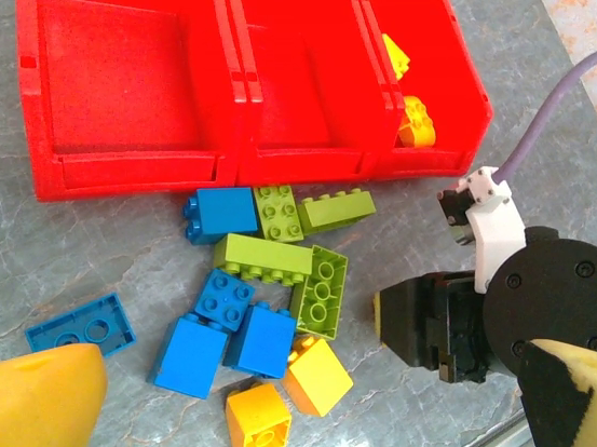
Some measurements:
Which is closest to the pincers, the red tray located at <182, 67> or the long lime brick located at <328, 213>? The long lime brick — that one's closer.
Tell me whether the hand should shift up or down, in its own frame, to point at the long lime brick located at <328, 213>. In the end effector's frame, the vertical direction toward the long lime brick located at <328, 213> is down.
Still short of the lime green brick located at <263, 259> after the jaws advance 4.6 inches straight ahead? Yep.
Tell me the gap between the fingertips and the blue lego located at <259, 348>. I estimate 7.2 inches.
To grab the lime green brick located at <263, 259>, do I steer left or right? I'd say left.
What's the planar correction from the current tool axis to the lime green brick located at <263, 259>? Move the gripper 1.2 inches left and 3.3 inches down.
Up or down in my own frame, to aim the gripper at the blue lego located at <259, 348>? In the gripper's own frame, pointing straight at the blue lego located at <259, 348> requires the gripper to move down.
